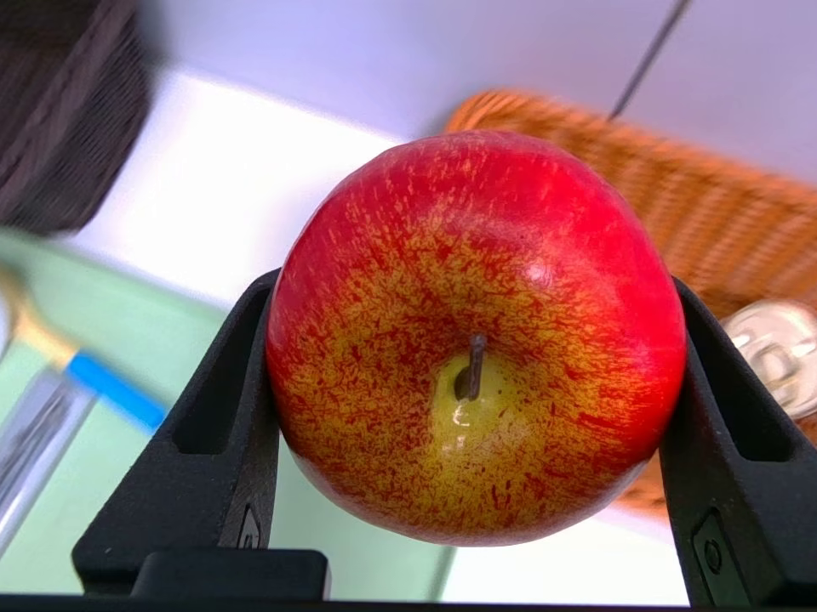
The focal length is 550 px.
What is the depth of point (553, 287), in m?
0.08
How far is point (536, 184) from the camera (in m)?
0.08
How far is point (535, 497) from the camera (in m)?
0.09
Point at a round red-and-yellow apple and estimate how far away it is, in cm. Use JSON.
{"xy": [472, 245], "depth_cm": 7.8}
